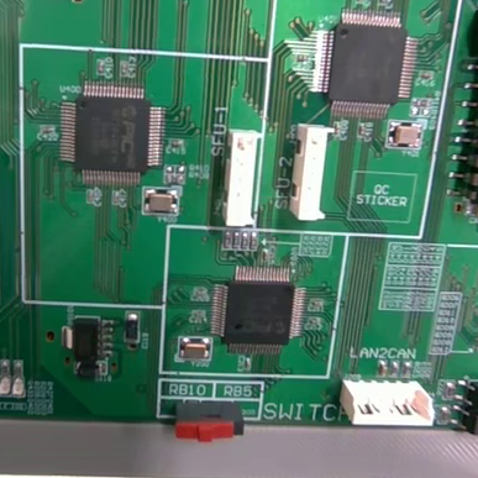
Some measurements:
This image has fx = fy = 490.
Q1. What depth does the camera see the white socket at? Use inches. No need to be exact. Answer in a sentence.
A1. I'd say 3 inches.

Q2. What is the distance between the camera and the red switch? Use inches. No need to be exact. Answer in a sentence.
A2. Its depth is about 3 inches.

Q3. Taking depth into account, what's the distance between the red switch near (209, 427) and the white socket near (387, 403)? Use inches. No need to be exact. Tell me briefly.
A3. Estimated: 1 inch.

